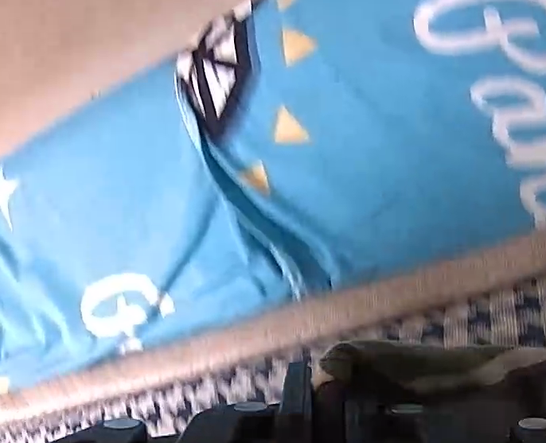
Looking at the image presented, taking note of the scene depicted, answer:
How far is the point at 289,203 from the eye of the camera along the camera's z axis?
336 mm

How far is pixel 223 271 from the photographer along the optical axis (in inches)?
14.31

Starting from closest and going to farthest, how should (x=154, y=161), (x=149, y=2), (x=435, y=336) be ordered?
1. (x=435, y=336)
2. (x=154, y=161)
3. (x=149, y=2)

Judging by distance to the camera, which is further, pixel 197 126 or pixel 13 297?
pixel 13 297

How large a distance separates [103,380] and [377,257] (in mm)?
210

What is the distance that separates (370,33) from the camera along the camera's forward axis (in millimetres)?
300

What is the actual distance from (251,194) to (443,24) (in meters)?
0.142

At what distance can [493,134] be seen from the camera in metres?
0.292

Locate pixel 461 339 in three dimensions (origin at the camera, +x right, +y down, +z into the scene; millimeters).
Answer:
(89, 56, 269)

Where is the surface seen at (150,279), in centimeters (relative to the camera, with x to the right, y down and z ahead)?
(-8.1, 3.7, 38.3)

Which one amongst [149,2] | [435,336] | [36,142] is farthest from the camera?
[149,2]

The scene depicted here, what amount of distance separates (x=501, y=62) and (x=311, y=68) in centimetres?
10.1

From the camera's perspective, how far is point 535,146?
287mm

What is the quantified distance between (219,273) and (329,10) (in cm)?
16.9

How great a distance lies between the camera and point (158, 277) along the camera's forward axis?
1.248ft

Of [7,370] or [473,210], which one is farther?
[7,370]

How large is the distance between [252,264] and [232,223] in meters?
0.027

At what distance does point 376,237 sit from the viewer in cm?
32.5

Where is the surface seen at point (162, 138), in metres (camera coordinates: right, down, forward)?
(-0.067, -0.050, 0.355)

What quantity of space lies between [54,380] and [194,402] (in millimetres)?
155

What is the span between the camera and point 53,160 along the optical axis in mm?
396

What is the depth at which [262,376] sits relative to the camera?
321mm

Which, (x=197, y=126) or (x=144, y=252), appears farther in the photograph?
(x=144, y=252)
